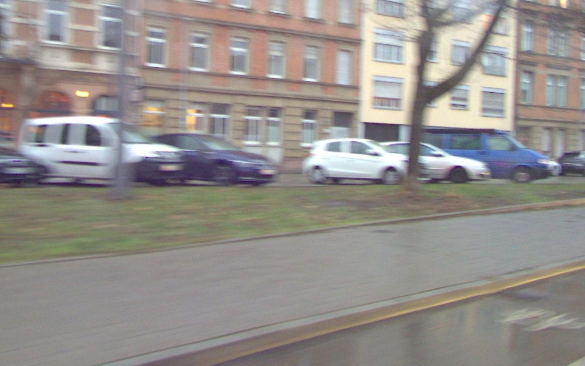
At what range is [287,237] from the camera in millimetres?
8810

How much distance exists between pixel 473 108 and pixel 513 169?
62.7 ft

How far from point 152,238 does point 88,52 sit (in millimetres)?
19839

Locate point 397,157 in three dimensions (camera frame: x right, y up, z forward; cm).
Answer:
(308, 76, 1811)

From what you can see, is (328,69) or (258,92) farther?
(328,69)

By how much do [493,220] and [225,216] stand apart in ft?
18.1

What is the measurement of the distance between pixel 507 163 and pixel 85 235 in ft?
57.9

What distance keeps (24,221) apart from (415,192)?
923 centimetres

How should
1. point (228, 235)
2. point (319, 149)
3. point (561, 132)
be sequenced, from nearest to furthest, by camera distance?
point (228, 235)
point (319, 149)
point (561, 132)

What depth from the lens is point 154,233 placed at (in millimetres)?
7920

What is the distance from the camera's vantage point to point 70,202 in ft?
32.3

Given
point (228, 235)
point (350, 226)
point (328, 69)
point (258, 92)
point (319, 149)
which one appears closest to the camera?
point (228, 235)

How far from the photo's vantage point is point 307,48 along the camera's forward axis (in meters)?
32.3

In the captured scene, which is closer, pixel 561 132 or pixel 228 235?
pixel 228 235

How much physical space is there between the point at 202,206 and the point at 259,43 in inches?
835

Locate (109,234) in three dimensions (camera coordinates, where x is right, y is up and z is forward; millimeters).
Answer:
(-2513, -693, 7600)

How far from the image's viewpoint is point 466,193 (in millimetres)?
15362

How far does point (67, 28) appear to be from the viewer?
24.3 metres

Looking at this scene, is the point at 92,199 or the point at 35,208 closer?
the point at 35,208

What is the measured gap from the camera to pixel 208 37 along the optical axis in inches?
1128

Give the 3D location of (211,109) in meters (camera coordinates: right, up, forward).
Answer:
(-4.88, 4.29, 34.24)

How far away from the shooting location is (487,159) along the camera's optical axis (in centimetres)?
2197

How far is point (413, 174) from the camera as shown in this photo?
47.8 feet
